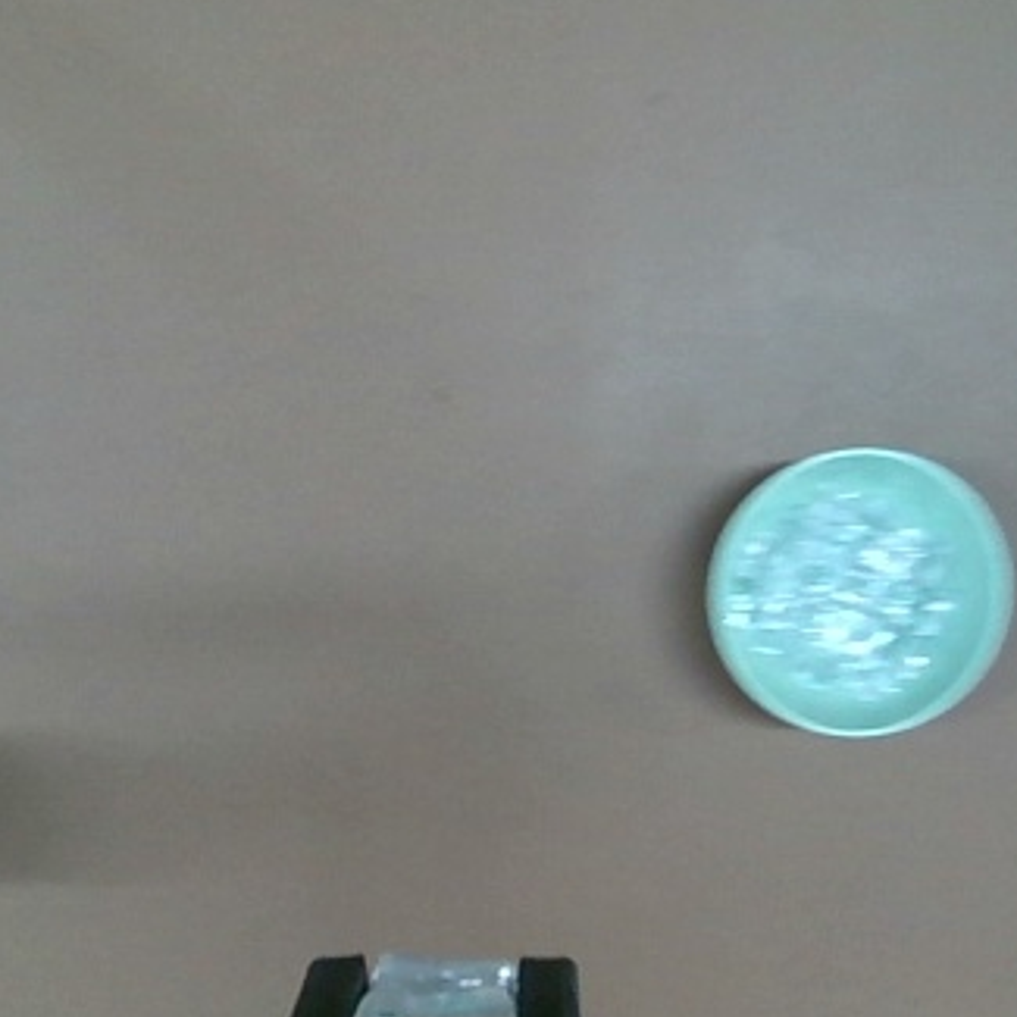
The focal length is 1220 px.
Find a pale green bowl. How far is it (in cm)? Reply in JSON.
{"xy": [927, 499], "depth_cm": 57.3}
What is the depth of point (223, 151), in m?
0.59
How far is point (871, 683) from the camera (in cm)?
58.9
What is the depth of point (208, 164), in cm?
59.5
